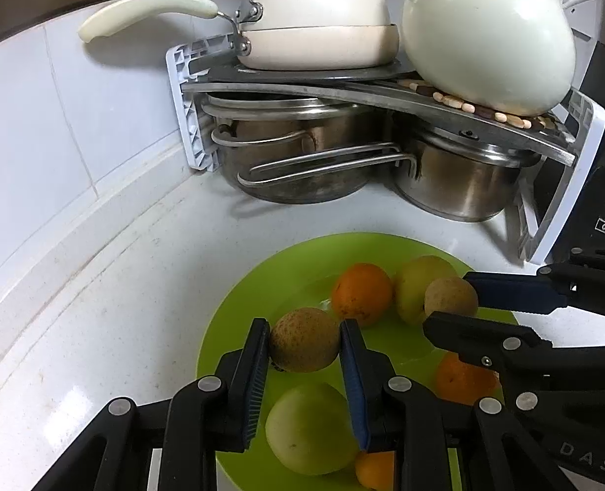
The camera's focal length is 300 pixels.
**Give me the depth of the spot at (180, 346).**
0.202 m

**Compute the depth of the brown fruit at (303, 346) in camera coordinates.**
0.105 m

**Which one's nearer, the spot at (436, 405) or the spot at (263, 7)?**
The spot at (436, 405)

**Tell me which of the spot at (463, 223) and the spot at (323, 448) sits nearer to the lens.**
The spot at (323, 448)

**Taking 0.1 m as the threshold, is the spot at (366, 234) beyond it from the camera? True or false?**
True

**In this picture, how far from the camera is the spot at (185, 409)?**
0.065 m

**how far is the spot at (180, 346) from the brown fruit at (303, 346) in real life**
0.139 m

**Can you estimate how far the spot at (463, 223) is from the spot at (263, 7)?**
0.291 m

